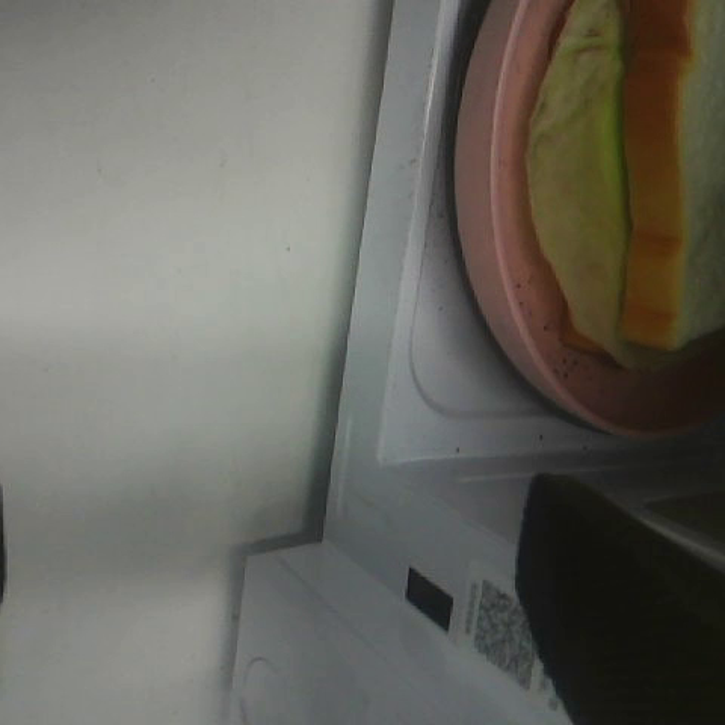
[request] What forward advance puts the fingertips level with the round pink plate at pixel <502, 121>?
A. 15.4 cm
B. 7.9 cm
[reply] A.
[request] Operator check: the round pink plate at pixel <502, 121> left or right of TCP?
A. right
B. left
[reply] A.
